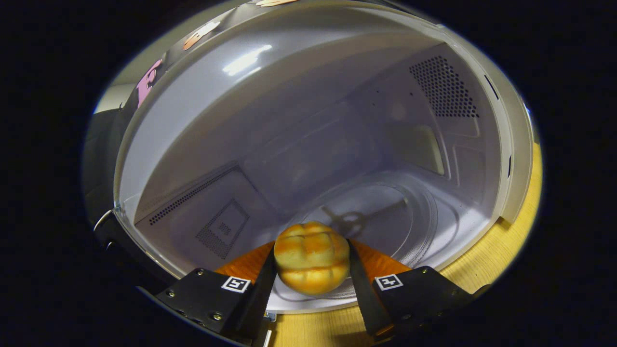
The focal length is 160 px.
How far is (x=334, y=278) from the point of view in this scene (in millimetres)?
92

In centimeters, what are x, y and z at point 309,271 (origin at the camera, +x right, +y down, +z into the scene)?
(-0.2, 7.4, 9.4)

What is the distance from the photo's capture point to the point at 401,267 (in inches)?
3.00

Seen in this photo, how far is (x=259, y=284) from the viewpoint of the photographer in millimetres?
70

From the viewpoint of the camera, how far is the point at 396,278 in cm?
6.1

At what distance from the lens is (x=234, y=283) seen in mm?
60

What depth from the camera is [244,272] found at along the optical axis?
8.0 cm

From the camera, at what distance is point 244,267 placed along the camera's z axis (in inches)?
3.40

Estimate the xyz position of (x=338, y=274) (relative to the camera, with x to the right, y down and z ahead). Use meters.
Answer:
(0.019, 0.080, 0.094)

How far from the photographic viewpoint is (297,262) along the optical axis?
0.10 metres

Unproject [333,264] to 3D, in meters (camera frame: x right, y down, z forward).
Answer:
(0.015, 0.070, 0.098)

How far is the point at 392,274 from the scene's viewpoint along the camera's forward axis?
6.6cm
